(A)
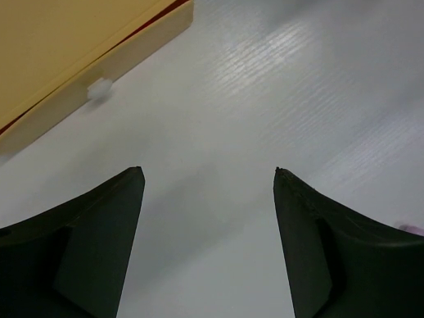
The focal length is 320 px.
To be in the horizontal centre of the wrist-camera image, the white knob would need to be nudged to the right.
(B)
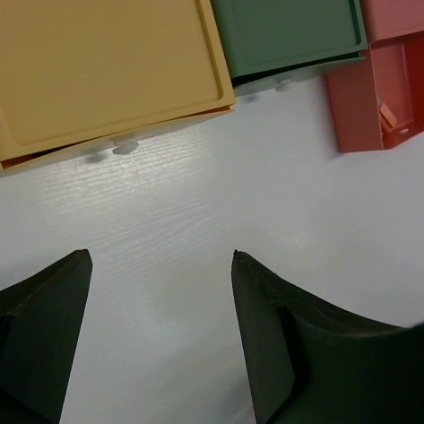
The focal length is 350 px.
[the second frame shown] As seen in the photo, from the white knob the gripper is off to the left.
